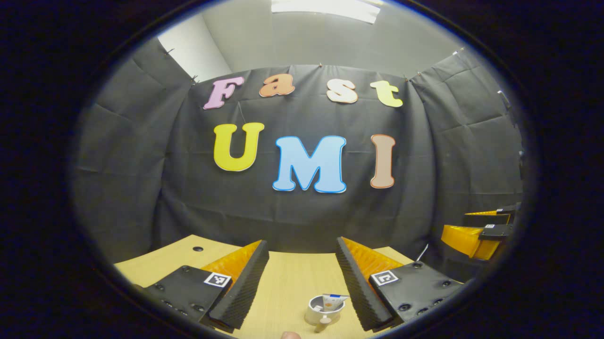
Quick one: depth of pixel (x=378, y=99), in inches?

26.1

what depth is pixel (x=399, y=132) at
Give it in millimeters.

666

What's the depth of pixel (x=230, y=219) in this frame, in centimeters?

81.4

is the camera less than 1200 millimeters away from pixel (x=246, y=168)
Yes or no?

Yes

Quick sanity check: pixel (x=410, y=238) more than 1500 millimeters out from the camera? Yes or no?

No

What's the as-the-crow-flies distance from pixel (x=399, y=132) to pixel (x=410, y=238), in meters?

0.746

